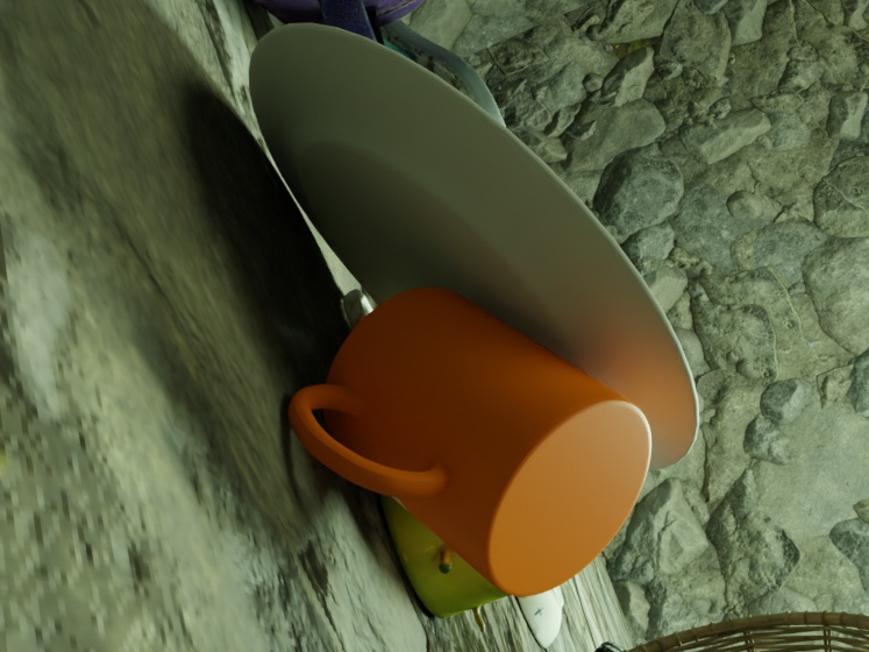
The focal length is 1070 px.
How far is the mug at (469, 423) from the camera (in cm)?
37.7
